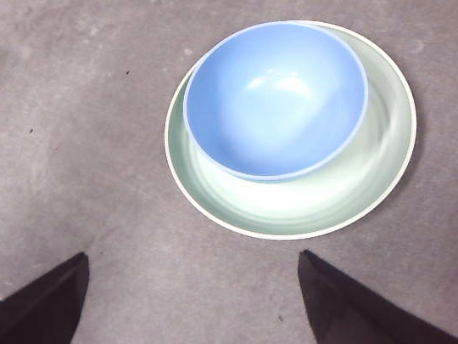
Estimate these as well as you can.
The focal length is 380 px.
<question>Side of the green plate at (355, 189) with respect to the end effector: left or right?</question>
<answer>right</answer>
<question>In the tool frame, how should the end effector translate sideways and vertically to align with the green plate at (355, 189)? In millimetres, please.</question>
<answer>127 millimetres to the right, 50 millimetres down</answer>
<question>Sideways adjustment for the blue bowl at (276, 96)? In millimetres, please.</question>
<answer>78 millimetres to the right</answer>
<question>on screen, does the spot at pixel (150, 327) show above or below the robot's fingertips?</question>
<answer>below</answer>
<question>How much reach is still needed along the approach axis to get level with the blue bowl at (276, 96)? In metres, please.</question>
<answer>0.258 metres</answer>
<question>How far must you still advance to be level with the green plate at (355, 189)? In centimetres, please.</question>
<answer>17.1 centimetres</answer>
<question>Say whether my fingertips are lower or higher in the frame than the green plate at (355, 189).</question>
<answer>lower</answer>
